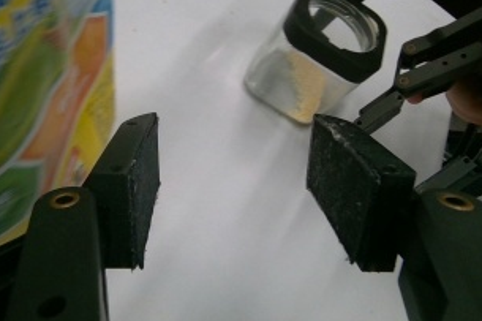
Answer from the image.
Input: The small jar, length end to end?
Output: 0.102 meters
Input: To pick up the small jar, how wide is it across?
Output: 0.069 meters
Input: Say how far the black lid at <354, 65> is from the small jar at <318, 57>.
Output: 0.024 meters
Input: distance from camera to the black lid?
Output: 0.228 meters
Input: the depth at the small jar?
Output: 0.234 meters
